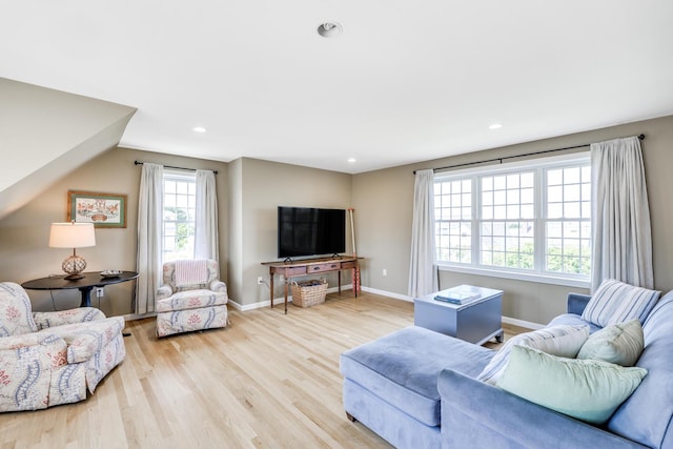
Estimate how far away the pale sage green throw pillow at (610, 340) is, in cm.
131.4
